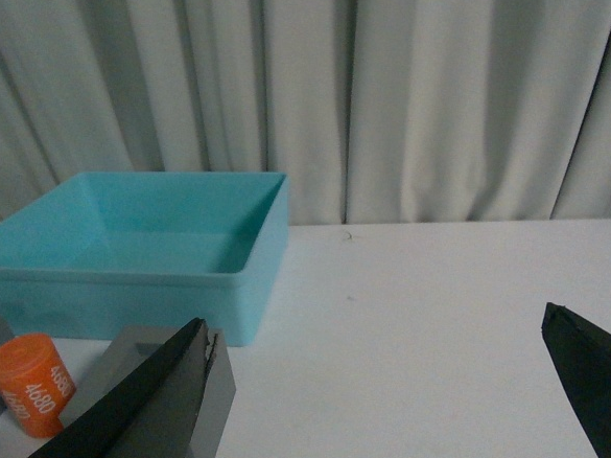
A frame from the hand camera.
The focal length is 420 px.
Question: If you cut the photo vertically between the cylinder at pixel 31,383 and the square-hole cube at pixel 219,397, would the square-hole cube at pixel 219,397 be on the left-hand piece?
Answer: No

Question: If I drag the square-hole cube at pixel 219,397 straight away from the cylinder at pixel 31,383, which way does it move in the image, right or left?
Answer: Right

